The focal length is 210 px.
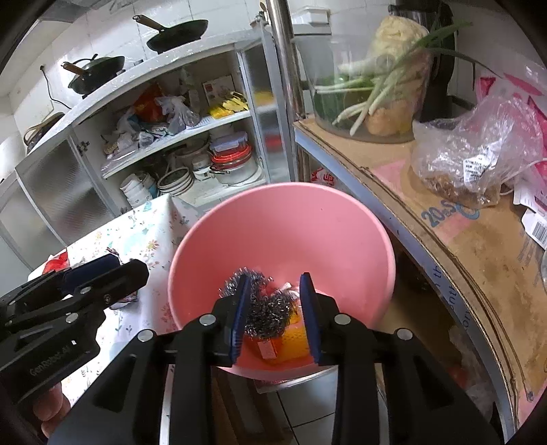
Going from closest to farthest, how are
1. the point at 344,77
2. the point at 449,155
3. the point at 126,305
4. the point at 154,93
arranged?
the point at 449,155 → the point at 126,305 → the point at 344,77 → the point at 154,93

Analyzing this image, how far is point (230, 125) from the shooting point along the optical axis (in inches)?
43.67

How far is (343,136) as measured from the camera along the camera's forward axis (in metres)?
0.281

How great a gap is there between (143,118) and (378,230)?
3.833 feet

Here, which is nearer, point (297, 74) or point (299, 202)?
point (299, 202)

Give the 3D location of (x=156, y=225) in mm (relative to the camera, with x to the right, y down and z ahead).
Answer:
(-168, 1, 266)

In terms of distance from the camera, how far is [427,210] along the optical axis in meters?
0.163

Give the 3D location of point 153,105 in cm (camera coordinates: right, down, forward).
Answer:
(-63.4, -62.6, 83.5)

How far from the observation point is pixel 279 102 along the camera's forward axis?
430 mm

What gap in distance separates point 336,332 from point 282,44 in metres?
0.412

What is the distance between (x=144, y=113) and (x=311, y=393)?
1.361 metres

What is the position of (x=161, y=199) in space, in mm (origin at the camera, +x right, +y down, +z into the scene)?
(-183, -42, 303)

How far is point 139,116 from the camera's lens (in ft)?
2.683

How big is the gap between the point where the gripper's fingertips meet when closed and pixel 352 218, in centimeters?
14.2

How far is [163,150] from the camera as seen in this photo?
1143 mm

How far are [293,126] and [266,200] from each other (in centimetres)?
20.0

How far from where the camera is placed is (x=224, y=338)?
0.069 meters

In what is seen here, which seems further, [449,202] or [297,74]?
[297,74]

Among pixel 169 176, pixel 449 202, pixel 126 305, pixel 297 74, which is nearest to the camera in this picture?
pixel 449 202

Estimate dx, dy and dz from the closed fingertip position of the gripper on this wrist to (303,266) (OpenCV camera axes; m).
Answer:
(0.046, 0.031, 0.207)

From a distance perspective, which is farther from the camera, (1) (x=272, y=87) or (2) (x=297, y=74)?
(1) (x=272, y=87)

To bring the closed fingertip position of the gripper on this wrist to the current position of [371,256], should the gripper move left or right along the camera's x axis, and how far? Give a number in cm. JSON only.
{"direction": "right", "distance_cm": 9.9}

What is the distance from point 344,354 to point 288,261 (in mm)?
278

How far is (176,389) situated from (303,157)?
0.452 metres

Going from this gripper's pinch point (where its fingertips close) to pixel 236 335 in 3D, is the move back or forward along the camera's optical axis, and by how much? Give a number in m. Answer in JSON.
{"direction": "back", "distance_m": 0.059}

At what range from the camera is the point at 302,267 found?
0.338 metres

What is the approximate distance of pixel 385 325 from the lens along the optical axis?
1.454 feet
